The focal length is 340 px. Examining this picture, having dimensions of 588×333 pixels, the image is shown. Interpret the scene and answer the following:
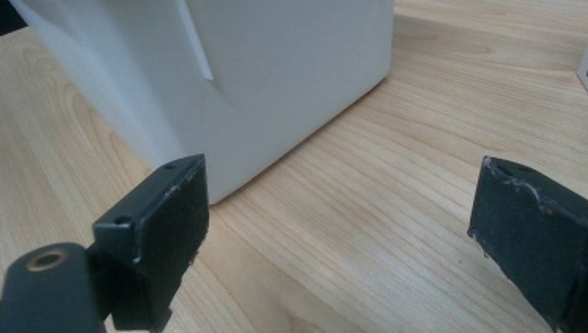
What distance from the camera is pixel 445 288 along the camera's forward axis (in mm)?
126

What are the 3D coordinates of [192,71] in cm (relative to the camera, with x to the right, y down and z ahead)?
(-3.7, -3.5, 12.5)

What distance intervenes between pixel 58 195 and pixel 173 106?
0.125 m

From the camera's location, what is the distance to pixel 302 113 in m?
0.180

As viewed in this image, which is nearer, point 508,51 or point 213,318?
point 213,318

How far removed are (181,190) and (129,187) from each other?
0.446 feet

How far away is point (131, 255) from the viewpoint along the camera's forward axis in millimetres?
63

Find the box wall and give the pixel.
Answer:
[288, 49]

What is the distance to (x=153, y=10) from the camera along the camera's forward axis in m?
0.106

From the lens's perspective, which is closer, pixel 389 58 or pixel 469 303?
pixel 469 303

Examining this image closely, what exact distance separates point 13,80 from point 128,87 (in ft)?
1.022

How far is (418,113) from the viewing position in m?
0.200

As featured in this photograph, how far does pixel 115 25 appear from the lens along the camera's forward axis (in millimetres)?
102

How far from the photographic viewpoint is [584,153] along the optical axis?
15.9 cm

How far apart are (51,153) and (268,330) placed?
20.1cm

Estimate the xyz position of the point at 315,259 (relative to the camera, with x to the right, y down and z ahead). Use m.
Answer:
(0.009, 0.039, 0.145)

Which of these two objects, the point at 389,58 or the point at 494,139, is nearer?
the point at 494,139

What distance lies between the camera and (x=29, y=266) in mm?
59
